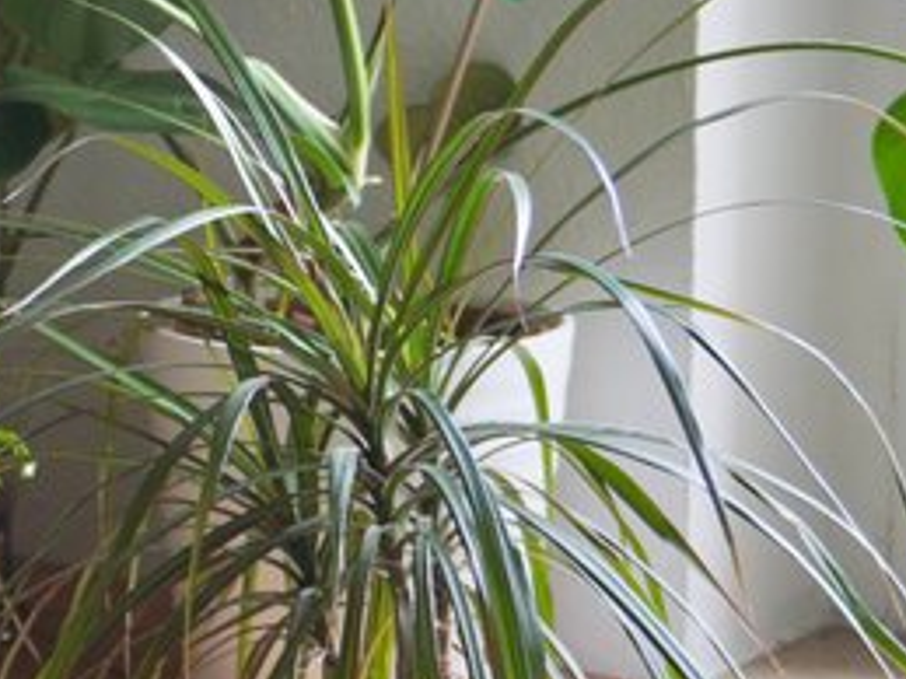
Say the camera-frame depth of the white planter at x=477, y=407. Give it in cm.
Estimated at 223.8 centimeters.
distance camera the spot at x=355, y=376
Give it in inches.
Depth: 75.6 inches.
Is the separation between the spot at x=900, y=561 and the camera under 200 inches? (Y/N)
Y.
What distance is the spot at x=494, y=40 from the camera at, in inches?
It's about 95.0 inches away.
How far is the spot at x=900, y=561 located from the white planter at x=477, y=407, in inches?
About 14.9 inches apart.
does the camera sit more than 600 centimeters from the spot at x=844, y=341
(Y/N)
N.
